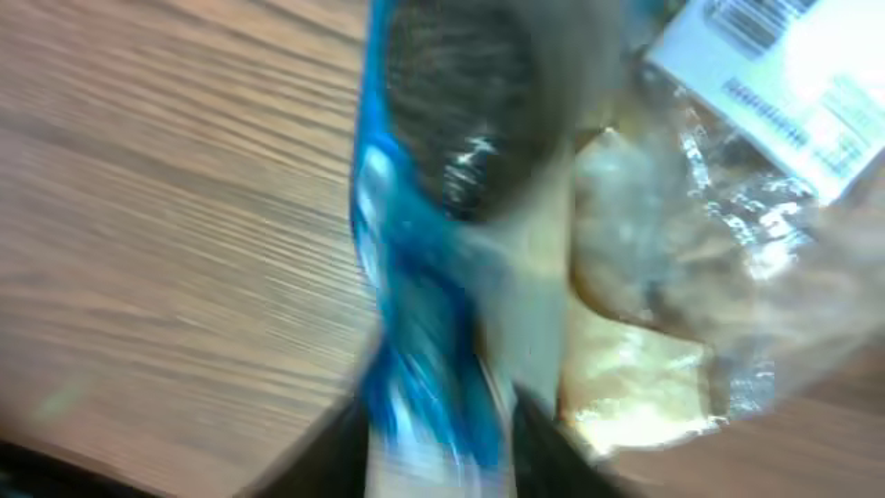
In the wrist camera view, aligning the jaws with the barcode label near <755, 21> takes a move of 57 millimetres right and 75 millimetres up.
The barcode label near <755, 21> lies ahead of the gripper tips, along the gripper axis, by 18 millimetres.
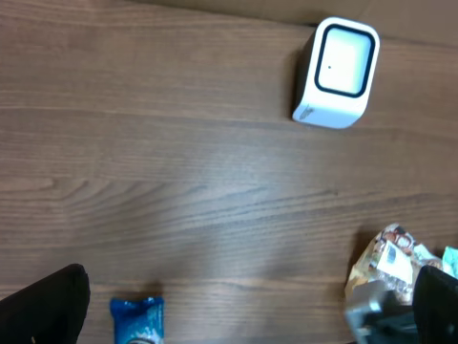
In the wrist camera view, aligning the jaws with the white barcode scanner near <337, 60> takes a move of 114 millimetres right and 27 millimetres up.
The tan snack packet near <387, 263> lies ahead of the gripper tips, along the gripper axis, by 235 millimetres.
